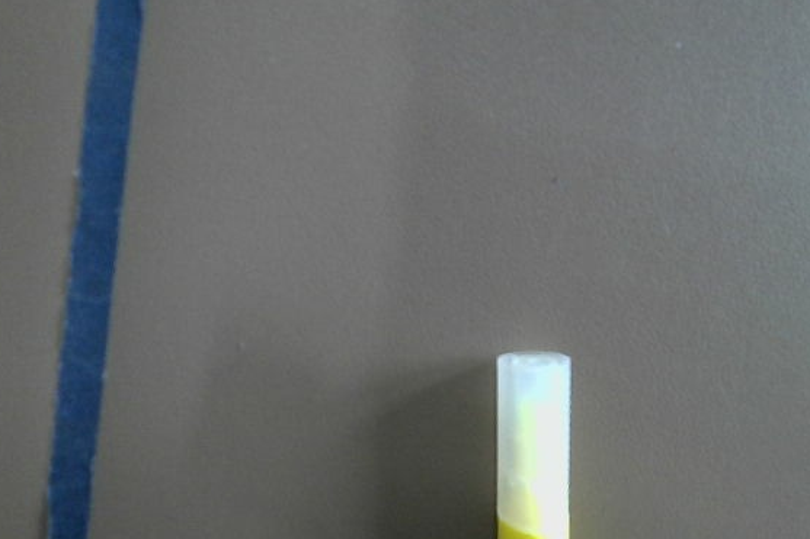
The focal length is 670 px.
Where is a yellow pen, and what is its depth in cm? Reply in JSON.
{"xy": [532, 503], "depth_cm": 14.1}
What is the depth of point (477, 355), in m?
0.150
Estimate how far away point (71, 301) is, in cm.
14.7
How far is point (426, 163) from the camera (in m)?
0.145
